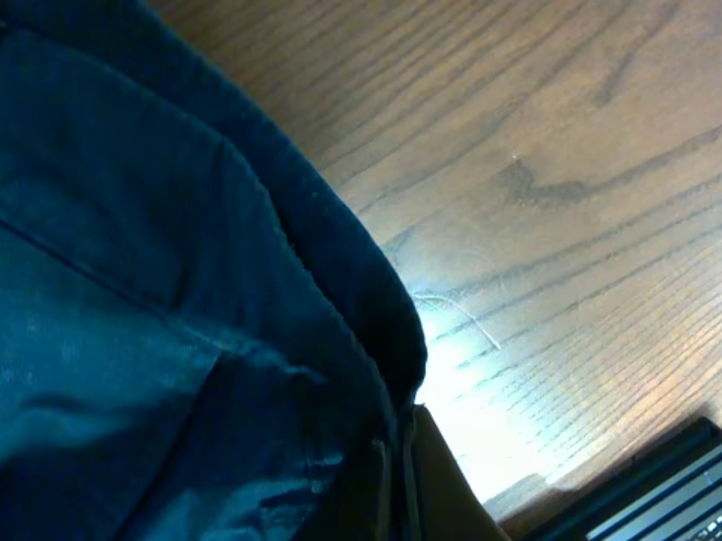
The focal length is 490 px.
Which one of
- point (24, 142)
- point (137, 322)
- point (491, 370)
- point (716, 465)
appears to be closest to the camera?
point (24, 142)

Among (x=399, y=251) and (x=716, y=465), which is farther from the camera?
(x=716, y=465)

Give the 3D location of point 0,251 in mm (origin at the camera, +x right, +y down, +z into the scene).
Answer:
(-126, -7, 178)

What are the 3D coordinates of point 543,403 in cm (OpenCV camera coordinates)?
(9.7, 7.1, 25.3)

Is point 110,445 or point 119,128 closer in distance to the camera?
point 119,128

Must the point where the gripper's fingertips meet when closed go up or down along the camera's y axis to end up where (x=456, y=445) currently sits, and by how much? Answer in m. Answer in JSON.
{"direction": "down", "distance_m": 0.057}

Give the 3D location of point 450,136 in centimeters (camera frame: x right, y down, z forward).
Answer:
(3.7, -5.5, 19.6)

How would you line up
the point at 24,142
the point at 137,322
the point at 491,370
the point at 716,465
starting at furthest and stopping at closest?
the point at 716,465 > the point at 491,370 > the point at 137,322 > the point at 24,142

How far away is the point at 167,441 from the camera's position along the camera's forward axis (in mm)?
203

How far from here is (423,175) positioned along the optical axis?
199 mm

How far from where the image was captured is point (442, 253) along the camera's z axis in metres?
0.21

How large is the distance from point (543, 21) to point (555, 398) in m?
0.18

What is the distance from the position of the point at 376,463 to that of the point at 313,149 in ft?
0.46

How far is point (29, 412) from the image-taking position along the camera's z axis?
19.4 centimetres

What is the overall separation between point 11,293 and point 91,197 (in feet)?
0.15

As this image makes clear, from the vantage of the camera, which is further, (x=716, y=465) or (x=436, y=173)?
(x=716, y=465)

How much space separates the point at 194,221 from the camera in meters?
0.18

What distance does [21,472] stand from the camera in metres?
0.20

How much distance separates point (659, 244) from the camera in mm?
234

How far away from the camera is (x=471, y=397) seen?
242 mm

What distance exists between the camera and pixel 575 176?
8.36 inches

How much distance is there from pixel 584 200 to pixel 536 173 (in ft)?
0.10

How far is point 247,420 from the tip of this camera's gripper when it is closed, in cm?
12.0

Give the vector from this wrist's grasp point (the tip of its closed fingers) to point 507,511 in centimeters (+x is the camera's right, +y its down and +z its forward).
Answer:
(7.8, 10.5, 18.0)

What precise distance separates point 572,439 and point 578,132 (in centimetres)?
16.8

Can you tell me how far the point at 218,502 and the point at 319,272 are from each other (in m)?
0.11

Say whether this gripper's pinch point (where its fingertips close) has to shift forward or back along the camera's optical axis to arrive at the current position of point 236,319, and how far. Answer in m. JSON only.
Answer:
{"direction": "forward", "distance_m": 0.096}
